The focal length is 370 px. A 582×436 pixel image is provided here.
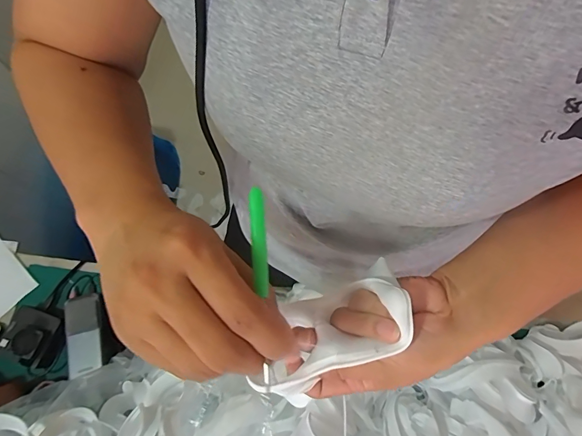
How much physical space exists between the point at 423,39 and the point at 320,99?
0.197 ft

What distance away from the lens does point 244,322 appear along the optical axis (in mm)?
173

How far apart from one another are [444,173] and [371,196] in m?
0.047

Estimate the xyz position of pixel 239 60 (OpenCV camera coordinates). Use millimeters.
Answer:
(-28, -87, 207)

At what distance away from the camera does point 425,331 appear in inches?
8.96

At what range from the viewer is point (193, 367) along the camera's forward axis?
0.589 ft

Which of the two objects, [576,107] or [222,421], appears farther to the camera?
[222,421]

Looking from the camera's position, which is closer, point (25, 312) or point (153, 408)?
point (153, 408)

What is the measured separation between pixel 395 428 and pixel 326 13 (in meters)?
0.501

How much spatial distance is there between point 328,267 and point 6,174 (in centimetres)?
130.9

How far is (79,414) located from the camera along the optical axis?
0.466 meters

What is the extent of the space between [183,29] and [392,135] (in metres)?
0.137

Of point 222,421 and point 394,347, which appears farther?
point 222,421

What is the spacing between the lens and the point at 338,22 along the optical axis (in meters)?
0.169

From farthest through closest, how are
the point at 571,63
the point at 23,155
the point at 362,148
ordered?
1. the point at 23,155
2. the point at 362,148
3. the point at 571,63

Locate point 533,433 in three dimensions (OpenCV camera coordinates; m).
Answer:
(0.313, 0.277, 0.453)

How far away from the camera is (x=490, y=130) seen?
17.5 centimetres

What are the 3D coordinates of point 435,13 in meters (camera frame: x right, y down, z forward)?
(0.061, -0.086, 0.151)

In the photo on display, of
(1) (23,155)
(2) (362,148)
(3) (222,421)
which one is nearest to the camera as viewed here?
(2) (362,148)

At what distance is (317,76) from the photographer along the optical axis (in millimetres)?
191

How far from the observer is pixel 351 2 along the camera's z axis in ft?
0.529

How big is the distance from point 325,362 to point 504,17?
0.211 meters

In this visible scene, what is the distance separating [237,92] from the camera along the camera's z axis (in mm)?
221
